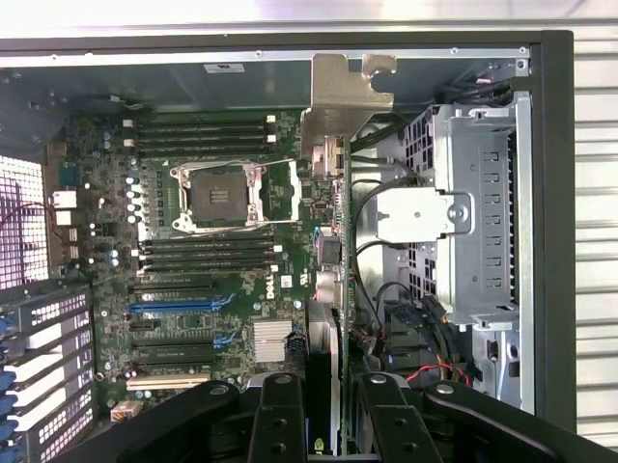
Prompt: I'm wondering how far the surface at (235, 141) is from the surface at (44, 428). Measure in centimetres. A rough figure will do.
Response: Roughly 32 centimetres in a straight line.

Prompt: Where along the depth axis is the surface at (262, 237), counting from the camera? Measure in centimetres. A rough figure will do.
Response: About 41 centimetres from the camera.

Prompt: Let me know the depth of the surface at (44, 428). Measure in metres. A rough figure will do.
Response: Around 0.32 metres.

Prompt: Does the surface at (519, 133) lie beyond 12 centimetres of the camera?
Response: Yes

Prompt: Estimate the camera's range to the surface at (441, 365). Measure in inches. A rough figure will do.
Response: Approximately 13 inches.

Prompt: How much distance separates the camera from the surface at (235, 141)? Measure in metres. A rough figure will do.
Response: Roughly 0.40 metres from the viewpoint.

